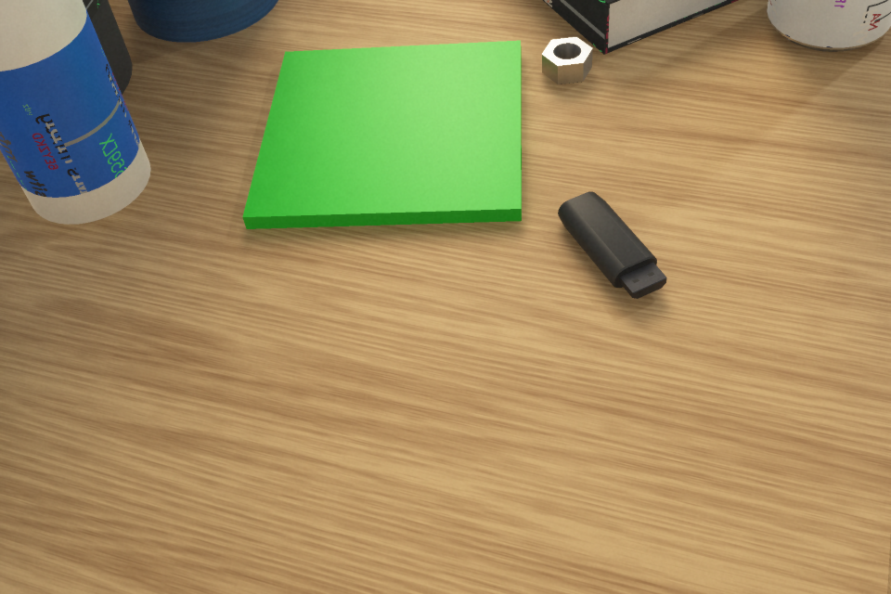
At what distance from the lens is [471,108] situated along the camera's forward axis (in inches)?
16.44

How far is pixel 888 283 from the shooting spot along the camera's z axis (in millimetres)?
344

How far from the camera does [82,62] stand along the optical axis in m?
0.361

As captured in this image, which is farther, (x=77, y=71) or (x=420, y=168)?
(x=420, y=168)

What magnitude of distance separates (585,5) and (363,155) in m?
0.125

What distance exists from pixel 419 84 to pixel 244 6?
0.354 ft

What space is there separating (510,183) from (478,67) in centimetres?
7.7

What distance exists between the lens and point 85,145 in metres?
0.378

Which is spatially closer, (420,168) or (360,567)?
(360,567)

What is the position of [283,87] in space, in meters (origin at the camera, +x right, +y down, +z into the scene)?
(-0.072, -0.093, 0.439)

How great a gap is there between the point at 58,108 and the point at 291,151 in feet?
0.301

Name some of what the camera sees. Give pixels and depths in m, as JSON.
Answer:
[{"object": "plug", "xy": [612, 245], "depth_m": 0.354}, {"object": "nut", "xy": [567, 60], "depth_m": 0.427}]

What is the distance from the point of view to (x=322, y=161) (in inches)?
15.90

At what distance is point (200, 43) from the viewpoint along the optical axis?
479 mm

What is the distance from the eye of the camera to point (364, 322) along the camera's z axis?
0.354 meters

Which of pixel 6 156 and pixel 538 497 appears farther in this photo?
pixel 6 156

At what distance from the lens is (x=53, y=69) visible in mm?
352

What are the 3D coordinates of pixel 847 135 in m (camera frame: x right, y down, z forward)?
(0.160, -0.065, 0.396)
